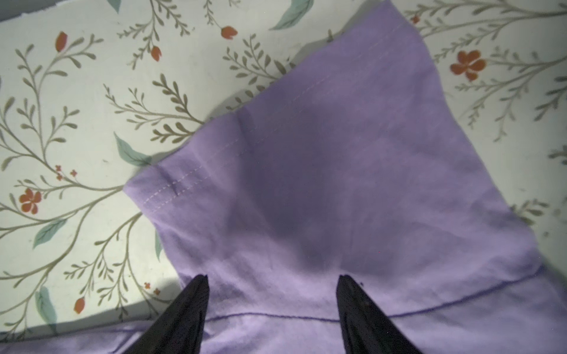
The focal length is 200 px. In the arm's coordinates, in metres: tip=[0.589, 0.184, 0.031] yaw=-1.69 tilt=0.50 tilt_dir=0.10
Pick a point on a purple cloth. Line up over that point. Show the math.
Purple cloth: at (337, 180)
Where the gripper would land: (275, 270)
Error right in the picture ≈ 0.034 m
Error up in the picture ≈ 0.047 m
Picture right, in the arm's axes = (cos(yaw), sin(yaw)) = (cos(-1.69), sin(-1.69)) = (-0.119, -0.993)
Picture up, in the arm's axes = (-sin(yaw), cos(yaw)) = (0.993, -0.119)
Move = error right × picture right + error up × picture up = 0.034 × (-0.119, -0.993) + 0.047 × (0.993, -0.119) = (0.043, -0.039) m
Target = tip + move = (0.589, 0.184) + (0.043, -0.039) = (0.632, 0.145) m
Distance to move = √(0.043² + (-0.039)²) = 0.058 m
Lined up already (within 0.02 m)? 0.058 ≥ 0.02, so no
